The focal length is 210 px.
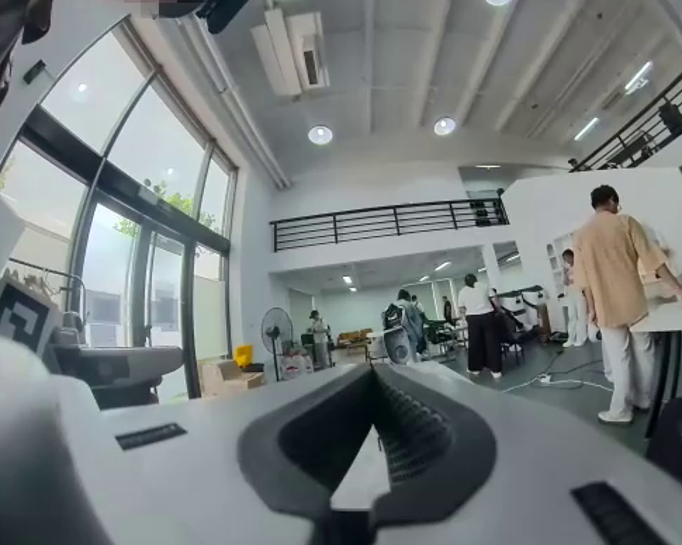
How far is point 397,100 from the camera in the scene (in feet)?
13.78

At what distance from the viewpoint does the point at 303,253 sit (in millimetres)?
4805

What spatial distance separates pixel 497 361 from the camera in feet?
7.37

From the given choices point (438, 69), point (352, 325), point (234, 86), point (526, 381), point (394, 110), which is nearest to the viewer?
point (526, 381)

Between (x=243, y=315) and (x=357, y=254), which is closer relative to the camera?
(x=243, y=315)

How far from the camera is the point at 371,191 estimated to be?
5087 mm

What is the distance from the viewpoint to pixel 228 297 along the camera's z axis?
3.55 m

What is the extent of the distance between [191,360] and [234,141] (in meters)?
3.65

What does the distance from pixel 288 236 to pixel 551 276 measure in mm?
5857

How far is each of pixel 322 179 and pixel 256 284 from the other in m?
3.19

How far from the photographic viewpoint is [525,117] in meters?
3.73

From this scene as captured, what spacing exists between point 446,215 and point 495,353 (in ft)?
11.60

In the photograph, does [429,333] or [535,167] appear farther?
[535,167]

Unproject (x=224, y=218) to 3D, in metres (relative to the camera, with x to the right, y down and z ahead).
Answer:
(-2.247, -0.997, 3.805)

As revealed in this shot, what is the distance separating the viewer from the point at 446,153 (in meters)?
4.88

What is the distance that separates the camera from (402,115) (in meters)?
4.67

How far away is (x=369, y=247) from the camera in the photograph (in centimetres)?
465.8

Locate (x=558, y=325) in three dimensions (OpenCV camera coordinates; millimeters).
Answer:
(3783, 1016, 2497)

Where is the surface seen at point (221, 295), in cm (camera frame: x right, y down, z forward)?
(-205.6, 40.5, 348.1)

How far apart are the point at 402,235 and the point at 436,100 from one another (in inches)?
147.96

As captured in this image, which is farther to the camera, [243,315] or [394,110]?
[394,110]

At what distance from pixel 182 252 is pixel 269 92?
3.79 m

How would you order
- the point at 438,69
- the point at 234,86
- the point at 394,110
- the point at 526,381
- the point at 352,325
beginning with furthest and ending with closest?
the point at 352,325 > the point at 394,110 > the point at 438,69 > the point at 234,86 > the point at 526,381
